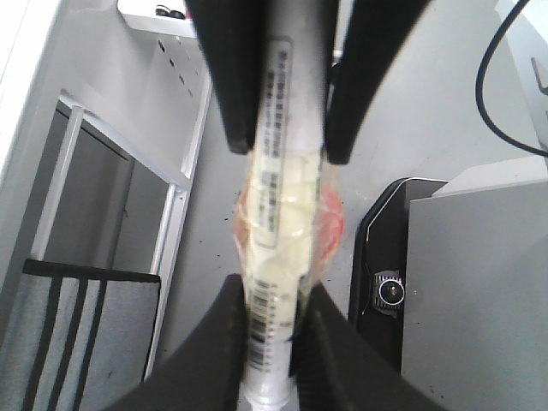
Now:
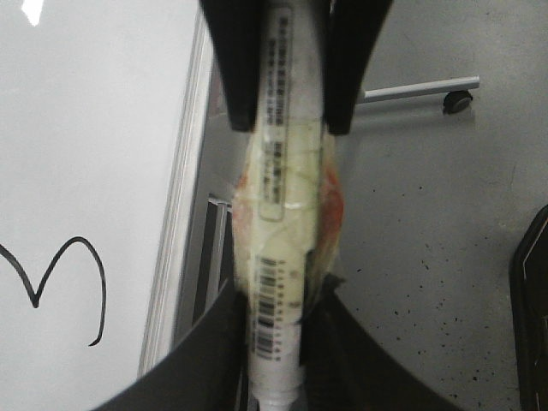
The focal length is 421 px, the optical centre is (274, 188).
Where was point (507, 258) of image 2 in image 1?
[356, 222]
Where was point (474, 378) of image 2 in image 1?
hidden
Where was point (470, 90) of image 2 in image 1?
hidden
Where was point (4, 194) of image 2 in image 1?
out of view
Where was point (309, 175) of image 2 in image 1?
moved
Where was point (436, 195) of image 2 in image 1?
hidden
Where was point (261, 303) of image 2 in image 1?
moved
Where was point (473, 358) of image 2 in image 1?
hidden
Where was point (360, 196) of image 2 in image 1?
hidden
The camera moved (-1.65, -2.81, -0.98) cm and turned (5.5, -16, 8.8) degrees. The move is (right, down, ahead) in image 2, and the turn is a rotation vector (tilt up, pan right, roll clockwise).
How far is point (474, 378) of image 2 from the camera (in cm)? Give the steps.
In image 1: hidden, so can't triangulate
Depth ≈ 89.5 cm
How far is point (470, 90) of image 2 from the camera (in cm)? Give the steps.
In image 1: hidden, so can't triangulate
Depth ≈ 109.4 cm
